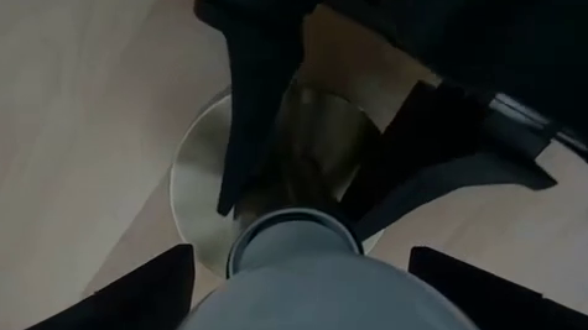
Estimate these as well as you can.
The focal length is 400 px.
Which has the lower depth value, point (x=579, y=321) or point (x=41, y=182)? point (x=579, y=321)
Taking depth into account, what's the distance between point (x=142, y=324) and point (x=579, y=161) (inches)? around 8.2 in
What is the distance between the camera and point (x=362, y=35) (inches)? around 6.8 in
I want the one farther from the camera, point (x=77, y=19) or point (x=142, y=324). point (x=77, y=19)
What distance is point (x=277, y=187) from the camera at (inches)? around 5.2 in
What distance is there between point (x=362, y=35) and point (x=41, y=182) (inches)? around 6.2 in
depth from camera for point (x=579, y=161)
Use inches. around 7.8 in
